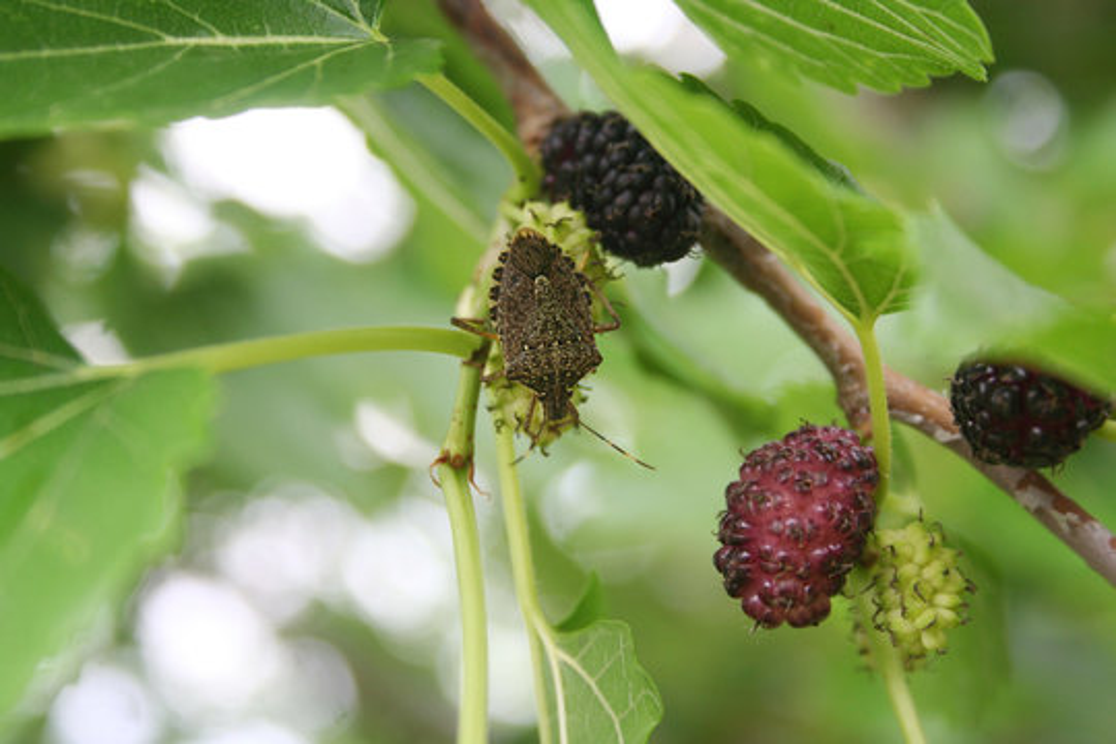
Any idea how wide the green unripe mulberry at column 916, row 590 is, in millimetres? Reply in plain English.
A gripper closing on the green unripe mulberry at column 916, row 590 needs an opening of about 11 mm.
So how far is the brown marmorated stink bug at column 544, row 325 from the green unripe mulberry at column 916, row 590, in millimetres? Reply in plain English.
The direct distance between the brown marmorated stink bug at column 544, row 325 and the green unripe mulberry at column 916, row 590 works out to 38 mm.
